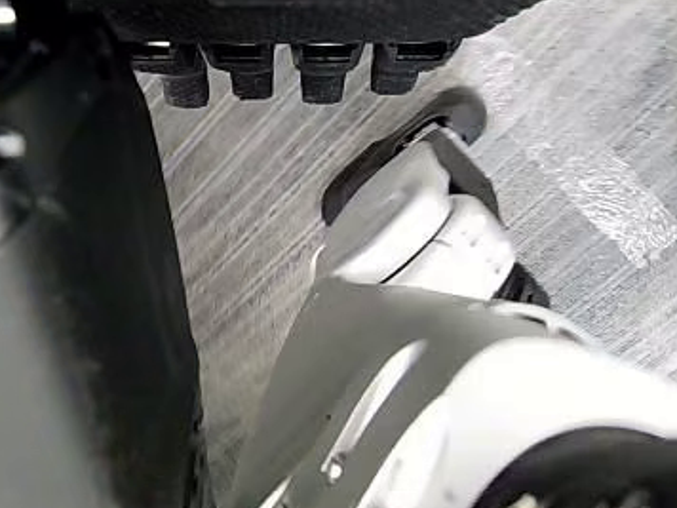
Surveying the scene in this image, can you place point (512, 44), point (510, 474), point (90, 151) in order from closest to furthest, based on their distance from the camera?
1. point (90, 151)
2. point (510, 474)
3. point (512, 44)

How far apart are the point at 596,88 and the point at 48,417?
600 mm

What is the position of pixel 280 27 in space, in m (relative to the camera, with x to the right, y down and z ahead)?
(-0.008, -0.032, 0.078)

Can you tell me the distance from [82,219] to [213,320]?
2.022ft

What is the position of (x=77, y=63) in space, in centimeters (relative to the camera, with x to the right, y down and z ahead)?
(-2.5, -1.8, 5.2)

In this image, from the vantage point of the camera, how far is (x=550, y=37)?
54.6 centimetres

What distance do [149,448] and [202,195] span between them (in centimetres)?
55.5

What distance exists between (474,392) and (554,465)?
13mm

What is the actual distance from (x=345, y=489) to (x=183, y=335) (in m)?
0.053

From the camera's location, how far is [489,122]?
0.573 m

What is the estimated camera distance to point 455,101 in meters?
0.539

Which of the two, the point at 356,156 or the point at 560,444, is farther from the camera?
the point at 356,156

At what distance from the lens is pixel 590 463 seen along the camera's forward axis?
72 mm

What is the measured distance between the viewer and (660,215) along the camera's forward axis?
0.603 m

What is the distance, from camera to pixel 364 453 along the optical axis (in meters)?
0.093

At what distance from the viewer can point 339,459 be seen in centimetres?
11.5

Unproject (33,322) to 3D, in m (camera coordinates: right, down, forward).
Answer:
(-0.027, 0.006, 0.049)

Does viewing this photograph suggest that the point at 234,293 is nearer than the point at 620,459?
No

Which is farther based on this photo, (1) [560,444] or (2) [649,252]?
(2) [649,252]

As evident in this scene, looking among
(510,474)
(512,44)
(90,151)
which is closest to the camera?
(90,151)

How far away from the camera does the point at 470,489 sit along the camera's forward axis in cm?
7.7

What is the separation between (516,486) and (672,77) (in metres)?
0.594

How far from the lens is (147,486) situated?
2.66 inches
